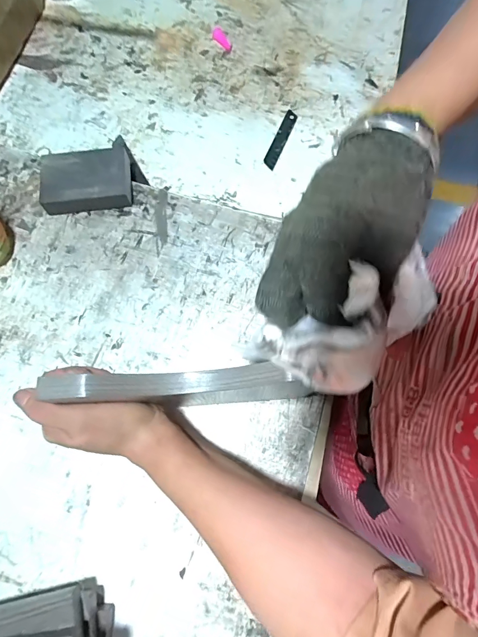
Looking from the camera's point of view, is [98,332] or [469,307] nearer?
[469,307]

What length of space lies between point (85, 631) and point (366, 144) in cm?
40.0

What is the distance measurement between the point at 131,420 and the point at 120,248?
230 mm

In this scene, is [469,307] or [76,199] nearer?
[469,307]

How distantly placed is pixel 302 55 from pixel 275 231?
321 millimetres

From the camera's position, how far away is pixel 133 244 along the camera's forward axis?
0.43m

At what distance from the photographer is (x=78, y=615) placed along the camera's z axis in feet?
0.93

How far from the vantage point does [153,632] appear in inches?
12.49

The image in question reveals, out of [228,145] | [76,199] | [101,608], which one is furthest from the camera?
[228,145]

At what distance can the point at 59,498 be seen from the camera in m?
0.35

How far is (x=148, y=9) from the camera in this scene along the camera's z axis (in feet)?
1.93

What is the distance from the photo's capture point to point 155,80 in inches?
21.07

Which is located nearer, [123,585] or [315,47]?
[123,585]

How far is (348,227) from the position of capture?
18.9 centimetres

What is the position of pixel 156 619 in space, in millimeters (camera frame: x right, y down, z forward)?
(-72, 264, 320)

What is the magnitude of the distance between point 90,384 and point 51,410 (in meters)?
0.04

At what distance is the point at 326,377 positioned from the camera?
0.19 meters

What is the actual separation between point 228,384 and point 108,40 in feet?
1.95

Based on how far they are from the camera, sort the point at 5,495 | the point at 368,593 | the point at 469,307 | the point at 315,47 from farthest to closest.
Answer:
the point at 315,47, the point at 5,495, the point at 368,593, the point at 469,307

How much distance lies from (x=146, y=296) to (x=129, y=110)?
0.30 m

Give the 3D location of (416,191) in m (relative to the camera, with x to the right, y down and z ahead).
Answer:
(0.094, -0.068, 0.194)

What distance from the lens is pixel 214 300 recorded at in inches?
16.02

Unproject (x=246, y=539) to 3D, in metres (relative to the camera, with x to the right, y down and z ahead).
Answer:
(0.005, 0.146, 0.241)
